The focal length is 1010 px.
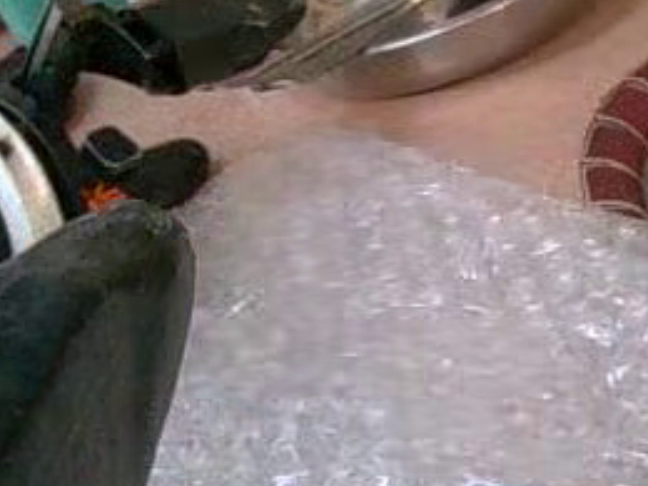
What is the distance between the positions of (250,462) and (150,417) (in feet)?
0.389

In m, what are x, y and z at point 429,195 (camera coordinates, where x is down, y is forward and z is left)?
(-0.012, 0.257, -0.028)

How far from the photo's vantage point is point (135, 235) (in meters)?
0.094

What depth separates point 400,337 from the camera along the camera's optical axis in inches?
8.54

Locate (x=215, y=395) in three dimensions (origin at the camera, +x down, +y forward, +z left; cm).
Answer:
(3.4, 23.4, 2.4)

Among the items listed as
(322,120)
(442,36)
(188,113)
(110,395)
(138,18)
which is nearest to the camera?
(110,395)

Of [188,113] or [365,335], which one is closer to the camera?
[365,335]

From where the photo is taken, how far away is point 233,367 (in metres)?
0.239

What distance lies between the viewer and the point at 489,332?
0.204 meters

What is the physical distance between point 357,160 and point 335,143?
1.9cm

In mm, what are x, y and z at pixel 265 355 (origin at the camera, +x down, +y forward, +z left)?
(26, 237, 13)

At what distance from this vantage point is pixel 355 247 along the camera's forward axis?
0.255m

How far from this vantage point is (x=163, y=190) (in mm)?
320

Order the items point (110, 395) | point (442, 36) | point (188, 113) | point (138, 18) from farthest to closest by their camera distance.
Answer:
point (188, 113) → point (442, 36) → point (138, 18) → point (110, 395)

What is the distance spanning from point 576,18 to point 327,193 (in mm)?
120

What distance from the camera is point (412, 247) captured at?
0.242 metres

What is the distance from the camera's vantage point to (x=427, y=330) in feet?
0.704

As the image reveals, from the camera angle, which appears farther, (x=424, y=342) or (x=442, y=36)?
(x=442, y=36)

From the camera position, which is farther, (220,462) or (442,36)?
(442,36)

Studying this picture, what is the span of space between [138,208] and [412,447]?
0.103 metres

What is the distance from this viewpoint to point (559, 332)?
194mm

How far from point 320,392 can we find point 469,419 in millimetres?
40

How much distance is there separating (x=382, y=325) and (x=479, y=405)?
40 mm
